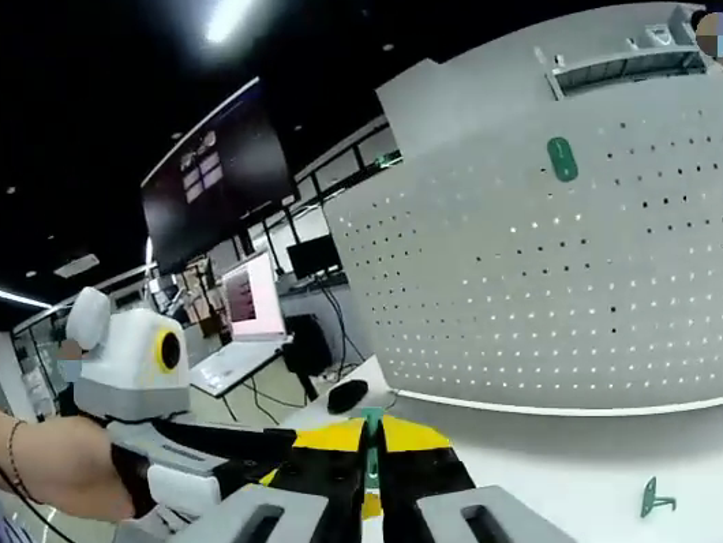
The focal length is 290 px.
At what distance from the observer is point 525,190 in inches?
10.10

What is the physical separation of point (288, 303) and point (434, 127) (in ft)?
7.74

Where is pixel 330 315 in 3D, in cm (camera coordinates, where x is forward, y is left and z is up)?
(261.2, 28.0, -40.5)

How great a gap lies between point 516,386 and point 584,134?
0.32 metres

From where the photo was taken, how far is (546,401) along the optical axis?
0.986 ft

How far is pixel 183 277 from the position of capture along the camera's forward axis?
4515 millimetres

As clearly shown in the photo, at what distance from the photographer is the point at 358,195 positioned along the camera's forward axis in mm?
423

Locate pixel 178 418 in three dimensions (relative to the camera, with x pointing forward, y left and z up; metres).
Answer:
(0.139, 0.118, -0.092)

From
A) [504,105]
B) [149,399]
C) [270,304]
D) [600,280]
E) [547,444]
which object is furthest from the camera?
[504,105]

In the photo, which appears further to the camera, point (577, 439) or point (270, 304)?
point (270, 304)

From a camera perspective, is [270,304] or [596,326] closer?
[596,326]

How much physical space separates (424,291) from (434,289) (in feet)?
0.05

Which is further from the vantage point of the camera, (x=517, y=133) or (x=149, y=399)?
(x=517, y=133)

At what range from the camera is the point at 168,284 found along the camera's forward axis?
14.556ft

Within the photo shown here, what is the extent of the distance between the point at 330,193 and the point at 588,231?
478.4cm

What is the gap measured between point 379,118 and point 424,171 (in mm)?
3862

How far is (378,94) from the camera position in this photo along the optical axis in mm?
2835

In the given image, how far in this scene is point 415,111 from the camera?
2.65 meters

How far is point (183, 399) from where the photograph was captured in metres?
0.15

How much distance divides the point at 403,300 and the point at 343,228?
0.15 metres

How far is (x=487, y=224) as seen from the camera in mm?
301

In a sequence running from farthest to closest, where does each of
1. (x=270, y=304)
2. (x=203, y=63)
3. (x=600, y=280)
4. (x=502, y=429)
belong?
(x=203, y=63)
(x=270, y=304)
(x=502, y=429)
(x=600, y=280)

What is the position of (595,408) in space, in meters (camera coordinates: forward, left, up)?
(0.247, -0.300, -0.172)
